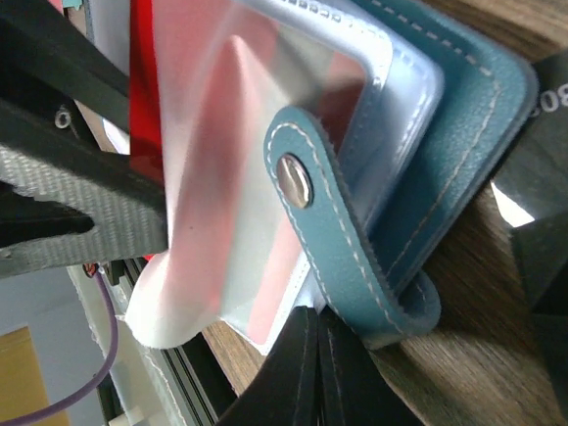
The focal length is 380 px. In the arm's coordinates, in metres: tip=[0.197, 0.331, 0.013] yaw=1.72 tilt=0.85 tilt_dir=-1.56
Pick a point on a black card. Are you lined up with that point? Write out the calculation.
Black card: pixel (560, 181)
Spot straight below the gripper: (335, 318)
Gap right in the picture ≈ 0.044 m
Gap up in the picture ≈ 0.048 m
Picture right, in the arm's axes = (cos(yaw), sin(yaw)) = (cos(1.72), sin(1.72)) = (-0.149, 0.989)
Picture up, in the arm's axes = (-sin(yaw), cos(yaw)) = (-0.989, -0.149)
Move = gap right × picture right + gap up × picture up = 0.044 × (-0.149, 0.989) + 0.048 × (-0.989, -0.149) = (-0.054, 0.036) m
New position = tip + move = (0.197, 0.331) + (-0.054, 0.036) = (0.143, 0.367) m
Distance to move = √((-0.054)² + 0.036²) = 0.065 m
Lined up (within 0.02 m)? 0.065 ≥ 0.02, so no
